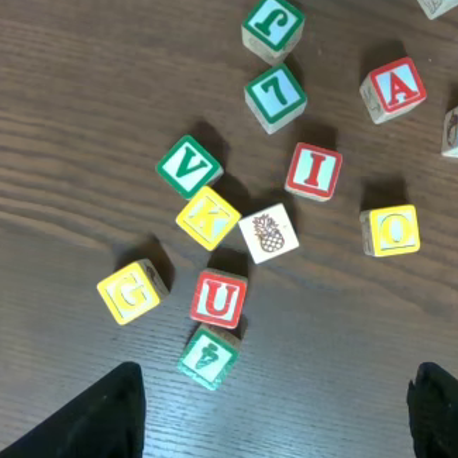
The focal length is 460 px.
Question: If the gripper were lined up over the yellow-faced cube at pixel (x=209, y=217) but meant to reach the yellow cube at pixel (x=131, y=289), which way should it shift in the image, right or left?
Answer: Left.

Question: Gust hitting the yellow cube at pixel (x=131, y=289) on its centre-facing side: would it move left or right in the photo?
Answer: Left.

